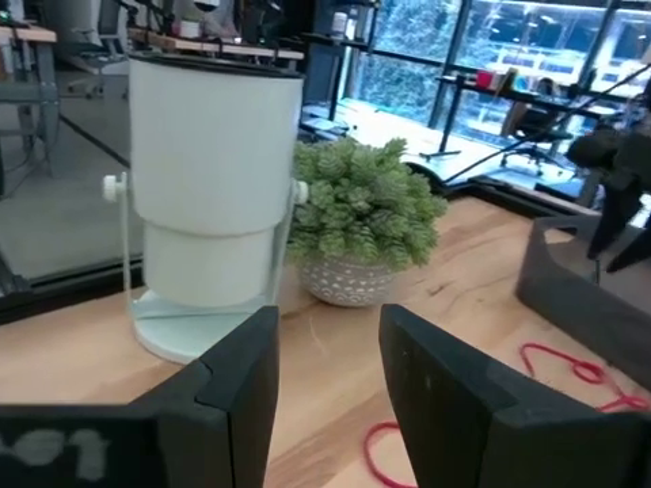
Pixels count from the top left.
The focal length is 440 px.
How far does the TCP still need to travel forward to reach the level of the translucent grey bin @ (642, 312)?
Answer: Approx. 8.5in
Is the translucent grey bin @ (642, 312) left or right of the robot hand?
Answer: Right
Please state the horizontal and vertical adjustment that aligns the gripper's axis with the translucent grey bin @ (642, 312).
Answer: Right by 10.6in; down by 4.4in
